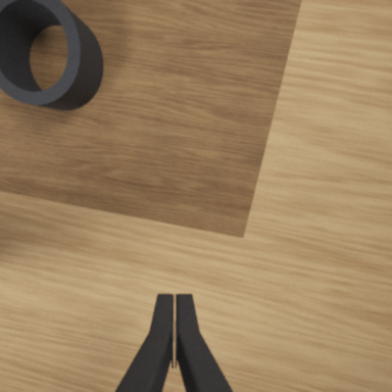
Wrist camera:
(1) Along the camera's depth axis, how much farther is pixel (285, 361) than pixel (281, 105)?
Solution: 0.078 m.
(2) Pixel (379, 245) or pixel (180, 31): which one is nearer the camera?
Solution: Pixel (180, 31).
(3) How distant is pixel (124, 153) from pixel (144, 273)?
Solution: 0.160 m.
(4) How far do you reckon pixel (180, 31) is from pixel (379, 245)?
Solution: 0.325 m.
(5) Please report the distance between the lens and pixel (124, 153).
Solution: 0.271 m.
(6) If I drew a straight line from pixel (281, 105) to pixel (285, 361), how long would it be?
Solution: 0.336 m.
